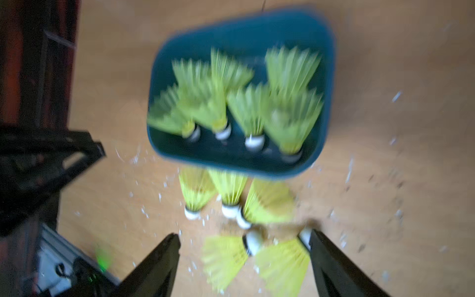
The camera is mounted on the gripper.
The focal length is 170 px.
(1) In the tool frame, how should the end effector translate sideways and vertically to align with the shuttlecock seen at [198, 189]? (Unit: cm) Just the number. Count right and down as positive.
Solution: (-5.6, 6.2)
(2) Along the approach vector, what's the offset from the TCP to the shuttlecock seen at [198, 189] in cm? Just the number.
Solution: 11.7
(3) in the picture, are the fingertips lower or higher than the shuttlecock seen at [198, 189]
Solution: lower
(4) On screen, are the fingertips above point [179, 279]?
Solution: yes
